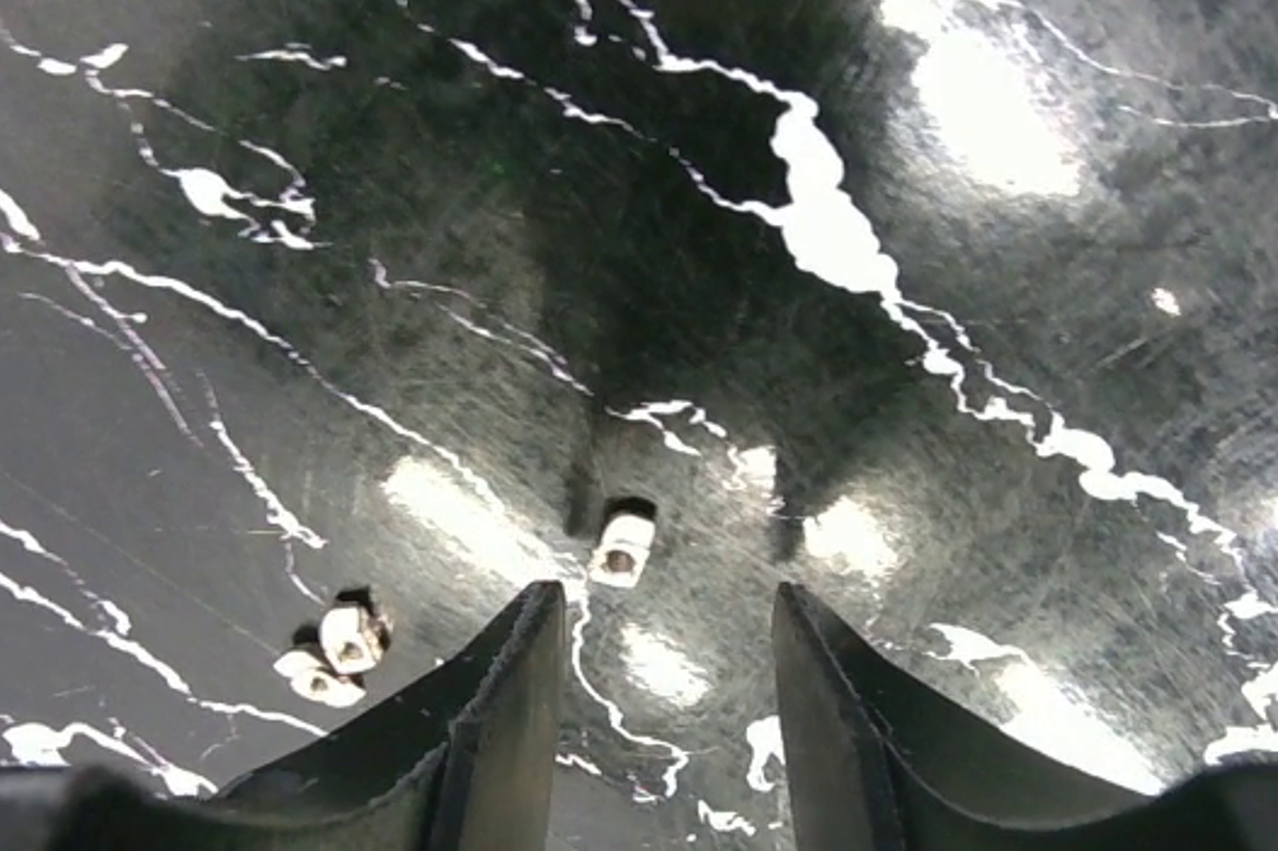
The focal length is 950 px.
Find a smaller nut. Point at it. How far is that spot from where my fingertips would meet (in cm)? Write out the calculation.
Where the fingertips would meet: pixel (667, 609), depth ≈ 14.9 cm
Smaller nut: pixel (347, 631), depth ≈ 16.5 cm
Forward = object depth − fingertip depth = 16.5 − 14.9 = 1.6 cm
Right of the fingertips ≈ -5.6 cm
Down from the fingertips ≈ 0.6 cm
Total distance = √(forward² + right² + down²) = √(1.6² + (-5.6)² + 0.6²) = 5.9 cm
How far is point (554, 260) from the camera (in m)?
0.132
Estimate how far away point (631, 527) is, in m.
0.151
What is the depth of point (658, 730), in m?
0.181
